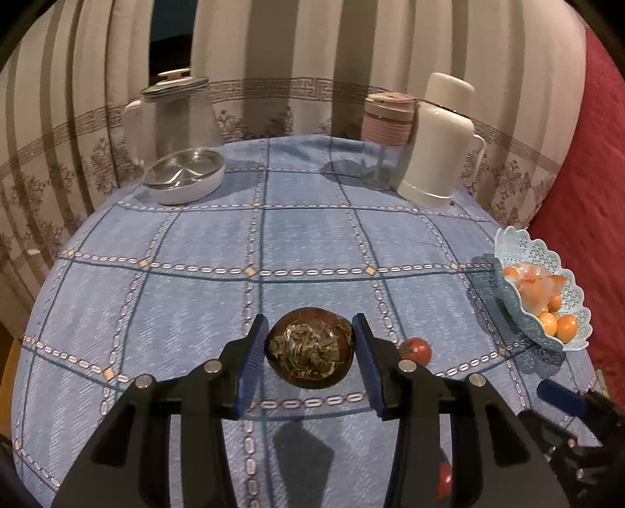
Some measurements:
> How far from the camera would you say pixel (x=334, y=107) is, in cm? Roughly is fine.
I'd estimate 49 cm.
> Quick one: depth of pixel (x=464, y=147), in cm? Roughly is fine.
The camera is 32 cm from pixel (x=464, y=147).
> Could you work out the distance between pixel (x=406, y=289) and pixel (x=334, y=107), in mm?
Close to 454 mm.
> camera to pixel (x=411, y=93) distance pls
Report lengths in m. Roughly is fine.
0.43 m.
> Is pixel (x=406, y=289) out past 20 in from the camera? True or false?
False.
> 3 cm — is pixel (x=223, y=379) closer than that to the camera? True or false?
False.
